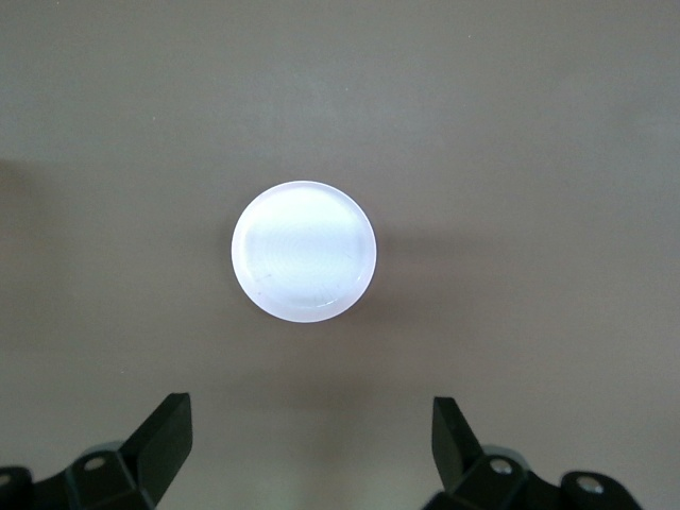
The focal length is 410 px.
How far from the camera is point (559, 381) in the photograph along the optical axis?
586 mm

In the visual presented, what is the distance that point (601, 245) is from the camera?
21.46 inches

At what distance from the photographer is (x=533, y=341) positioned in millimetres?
573

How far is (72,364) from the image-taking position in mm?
572

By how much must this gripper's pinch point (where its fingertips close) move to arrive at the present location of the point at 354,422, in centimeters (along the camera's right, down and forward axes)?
(2.8, 18.1, 43.2)

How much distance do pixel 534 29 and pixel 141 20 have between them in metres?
0.466

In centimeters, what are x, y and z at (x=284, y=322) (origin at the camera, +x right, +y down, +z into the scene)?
(-8.0, 9.0, 56.3)

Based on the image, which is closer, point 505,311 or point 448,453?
point 448,453

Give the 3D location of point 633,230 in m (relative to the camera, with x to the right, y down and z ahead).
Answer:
(0.387, -0.036, 0.541)

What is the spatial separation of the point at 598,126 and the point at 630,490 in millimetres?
541

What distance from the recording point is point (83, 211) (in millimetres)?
526

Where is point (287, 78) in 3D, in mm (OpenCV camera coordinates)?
(-67, -216, 495)

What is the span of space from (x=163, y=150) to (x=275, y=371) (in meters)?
0.329

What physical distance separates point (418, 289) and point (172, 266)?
12.93 inches

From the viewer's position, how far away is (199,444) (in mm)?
602

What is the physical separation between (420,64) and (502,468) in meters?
0.488

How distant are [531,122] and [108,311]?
607 mm

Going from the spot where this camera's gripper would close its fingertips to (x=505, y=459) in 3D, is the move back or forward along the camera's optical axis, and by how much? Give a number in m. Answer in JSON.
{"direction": "back", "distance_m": 0.057}

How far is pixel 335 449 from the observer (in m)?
0.605

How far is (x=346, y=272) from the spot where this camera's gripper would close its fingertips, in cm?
38.1

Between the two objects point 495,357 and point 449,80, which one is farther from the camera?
point 495,357

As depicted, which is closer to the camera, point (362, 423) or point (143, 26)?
point (143, 26)

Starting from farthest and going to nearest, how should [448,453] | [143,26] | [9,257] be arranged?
[9,257], [143,26], [448,453]

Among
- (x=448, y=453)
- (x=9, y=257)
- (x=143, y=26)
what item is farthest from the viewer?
(x=9, y=257)

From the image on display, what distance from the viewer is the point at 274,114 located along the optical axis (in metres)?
0.504

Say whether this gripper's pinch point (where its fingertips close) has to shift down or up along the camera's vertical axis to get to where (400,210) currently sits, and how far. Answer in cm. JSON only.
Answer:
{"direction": "up", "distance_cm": 11.9}

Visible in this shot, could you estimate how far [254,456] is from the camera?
1.990 ft
